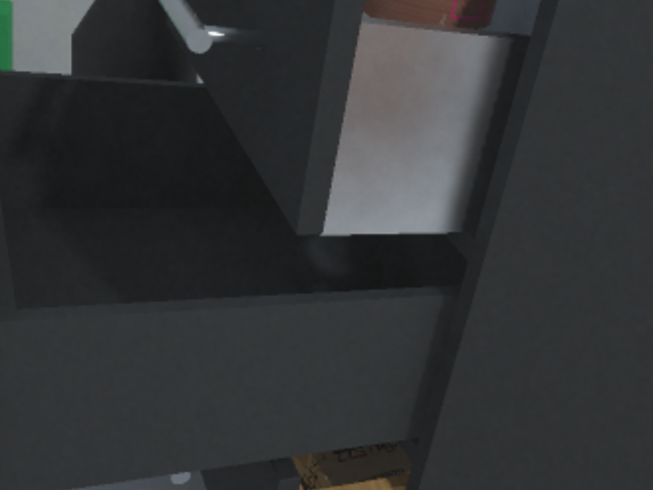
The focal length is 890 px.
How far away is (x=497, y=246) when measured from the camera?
15.99 inches

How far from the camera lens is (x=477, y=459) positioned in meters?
0.482

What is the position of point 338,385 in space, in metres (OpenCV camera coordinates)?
(0.007, 0.070, 0.446)

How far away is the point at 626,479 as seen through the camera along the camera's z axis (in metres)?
0.545

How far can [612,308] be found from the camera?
456 millimetres

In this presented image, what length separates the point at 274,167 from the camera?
412 millimetres

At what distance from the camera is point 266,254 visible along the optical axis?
0.628 metres

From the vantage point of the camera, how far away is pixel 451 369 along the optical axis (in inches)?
17.30

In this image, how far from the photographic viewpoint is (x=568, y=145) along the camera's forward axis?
1.277ft

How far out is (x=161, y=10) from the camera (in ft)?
2.166
